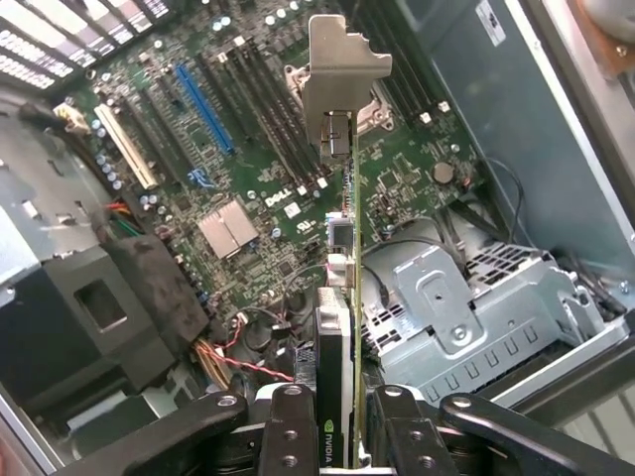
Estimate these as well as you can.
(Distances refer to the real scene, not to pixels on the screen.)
A straight line from pixel column 580, row 294 to pixel column 104, row 76 would be 44 cm long.
A straight line from the gpu at column 335, row 333 to pixel column 468, row 294 would be 23 cm long.
A straight line from the motherboard at column 249, row 189 to pixel column 633, row 281 would be 32 cm long.
